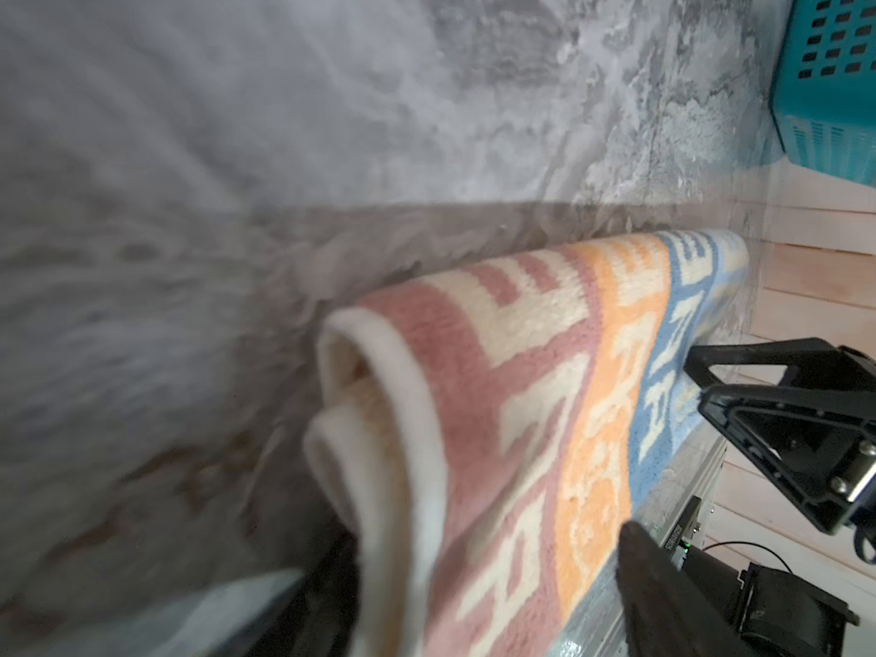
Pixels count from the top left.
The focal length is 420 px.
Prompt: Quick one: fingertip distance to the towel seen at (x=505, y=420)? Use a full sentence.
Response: From the fingertips, the distance to the towel seen at (x=505, y=420) comes to 2.8 cm.

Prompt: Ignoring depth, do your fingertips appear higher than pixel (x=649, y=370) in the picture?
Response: No.

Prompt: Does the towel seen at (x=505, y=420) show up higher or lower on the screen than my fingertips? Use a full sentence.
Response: The towel seen at (x=505, y=420) is higher in the photo.

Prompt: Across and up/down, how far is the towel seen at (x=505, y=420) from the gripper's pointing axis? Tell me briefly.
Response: Go 0.4 cm to the right and 2.6 cm up.

